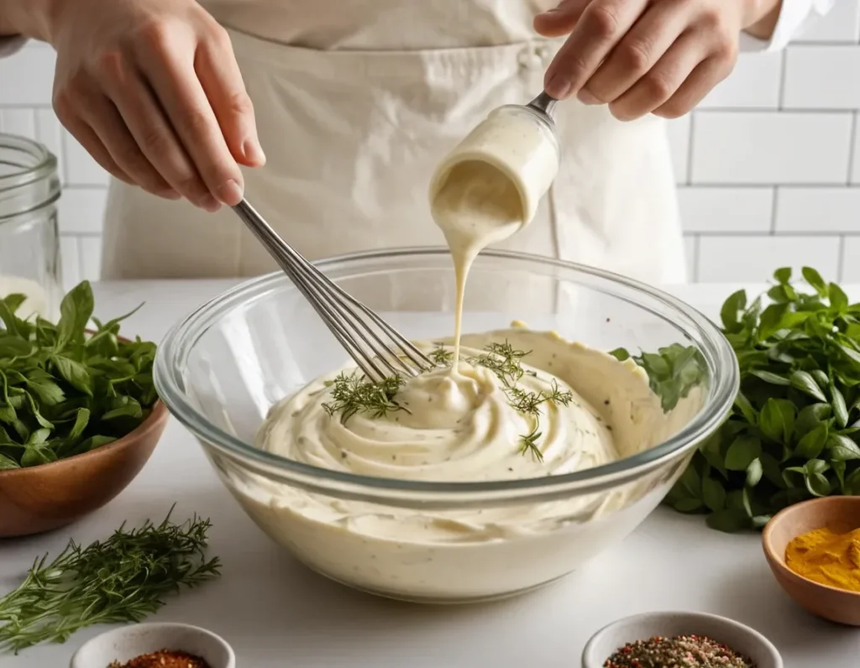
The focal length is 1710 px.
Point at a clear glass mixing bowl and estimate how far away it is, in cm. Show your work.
Location: (387, 511)
Opposite edges: (172, 412), (714, 429)
Apparent size = √((714 - 172)² + (429 - 412)²) = 542 px
Actual size ≈ 24.1 cm
Distance = focal length · actual size / apparent size = 1710 · 24.1 / 542 = 76.0 cm
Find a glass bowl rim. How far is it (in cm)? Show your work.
Location: (441, 491)
Opposite edges: (157, 383), (733, 400)
Apparent size = √((733 - 157)² + (400 - 383)²) = 576 px
Actual size ≈ 25.1 cm
Distance = focal length · actual size / apparent size = 1710 · 25.1 / 576 = 74.5 cm
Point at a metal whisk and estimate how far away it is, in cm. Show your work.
Location: (342, 310)
Opposite edges: (235, 206), (416, 375)
Apparent size = √((416 - 235)² + (375 - 206)²) = 248 px
Actual size ≈ 12.1 cm
Distance = focal length · actual size / apparent size = 1710 · 12.1 / 248 = 83.4 cm
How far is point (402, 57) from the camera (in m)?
1.070
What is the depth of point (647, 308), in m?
0.897
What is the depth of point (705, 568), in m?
0.802
